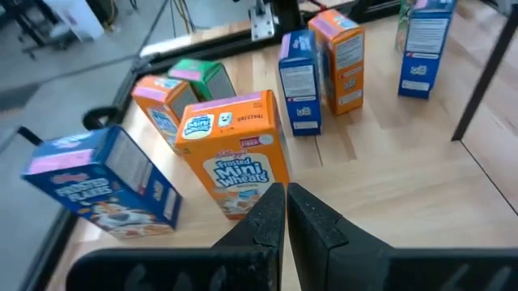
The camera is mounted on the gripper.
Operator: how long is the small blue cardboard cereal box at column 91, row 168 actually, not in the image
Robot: 5.2 in
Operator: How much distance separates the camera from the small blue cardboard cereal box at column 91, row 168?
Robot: 7.6 in
